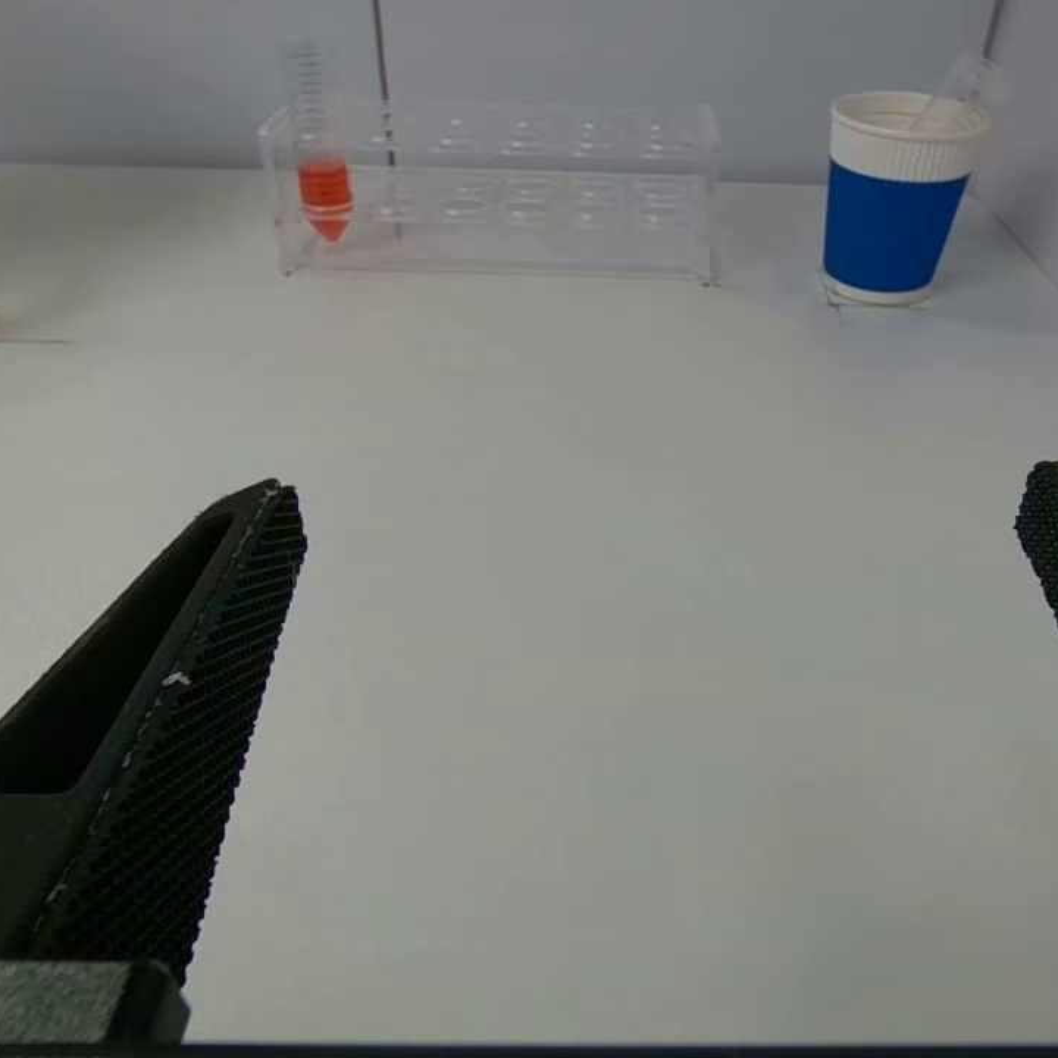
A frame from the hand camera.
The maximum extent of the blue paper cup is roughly 11.0 cm.
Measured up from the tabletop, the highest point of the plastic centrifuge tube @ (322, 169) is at 7.3 cm.
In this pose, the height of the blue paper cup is 9.0 cm.
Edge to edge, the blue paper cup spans 6.3 cm.
